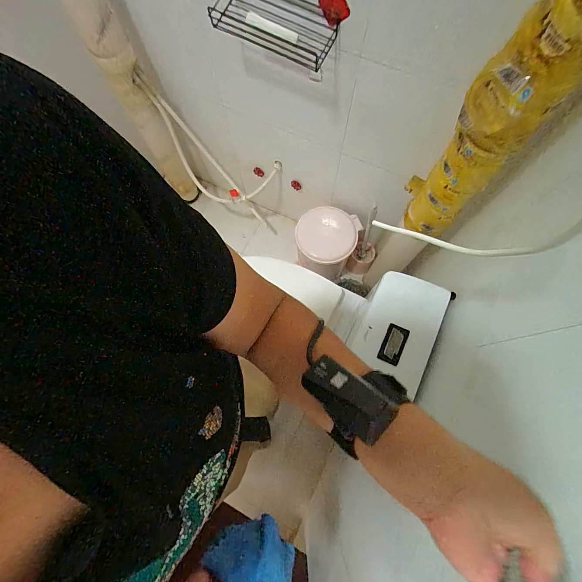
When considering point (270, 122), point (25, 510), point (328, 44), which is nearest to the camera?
point (25, 510)

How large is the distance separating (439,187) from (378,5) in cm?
38.3

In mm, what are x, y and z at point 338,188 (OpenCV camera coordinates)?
(197, -427, 1259)

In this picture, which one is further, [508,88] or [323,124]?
[323,124]

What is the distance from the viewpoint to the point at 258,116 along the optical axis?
1091 mm

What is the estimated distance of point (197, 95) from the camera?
1.16 meters

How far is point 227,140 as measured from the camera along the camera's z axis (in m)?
1.26

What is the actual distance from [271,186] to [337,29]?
2.494ft

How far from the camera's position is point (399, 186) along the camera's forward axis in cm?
111.6

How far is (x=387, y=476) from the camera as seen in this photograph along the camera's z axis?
0.758 feet

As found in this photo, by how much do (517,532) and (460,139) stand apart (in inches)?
24.00

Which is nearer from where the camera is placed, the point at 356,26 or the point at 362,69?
the point at 356,26

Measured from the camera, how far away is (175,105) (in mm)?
1228

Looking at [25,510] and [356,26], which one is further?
[356,26]

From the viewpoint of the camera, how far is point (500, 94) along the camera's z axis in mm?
455

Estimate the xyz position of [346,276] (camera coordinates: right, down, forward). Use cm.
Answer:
(27.4, -7.0, 149.0)

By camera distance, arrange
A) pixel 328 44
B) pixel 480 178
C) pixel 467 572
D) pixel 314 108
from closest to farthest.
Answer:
pixel 467 572 < pixel 480 178 < pixel 328 44 < pixel 314 108

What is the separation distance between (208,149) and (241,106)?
319 millimetres

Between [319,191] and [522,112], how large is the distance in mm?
907

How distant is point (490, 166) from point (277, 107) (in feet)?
2.34

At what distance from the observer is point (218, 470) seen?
0.25 meters

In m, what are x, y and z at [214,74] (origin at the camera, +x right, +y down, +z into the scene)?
(-0.259, -0.739, 1.031)

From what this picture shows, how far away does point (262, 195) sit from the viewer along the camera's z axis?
1521mm
